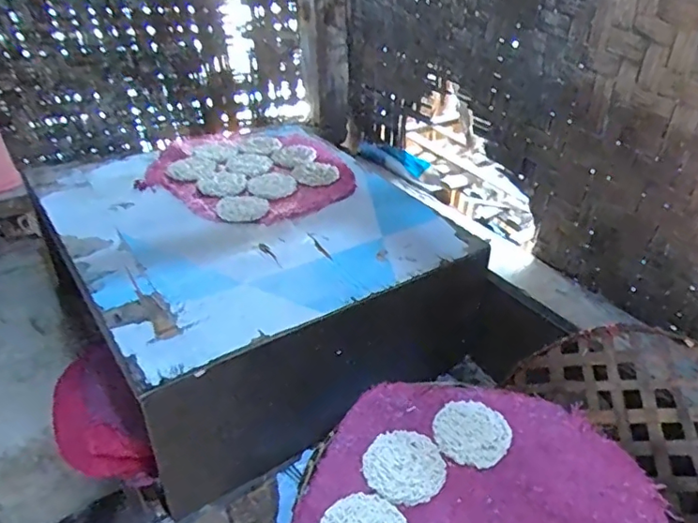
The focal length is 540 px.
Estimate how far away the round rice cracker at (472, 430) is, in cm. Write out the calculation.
Edges: (433, 434), (512, 434)
True span ≈ 8.4 cm
Apparent span = 512 - 433 = 79 px
Distance = focal length * true span / apparent span = 540 * 8.4 / 79 = 57.4 cm
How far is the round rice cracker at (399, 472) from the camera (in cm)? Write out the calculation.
Edges: (361, 468), (446, 468)
True span ≈ 8.4 cm
Apparent span = 446 - 361 = 85 px
Distance = focal length * true span / apparent span = 540 * 8.4 / 85 = 53.4 cm
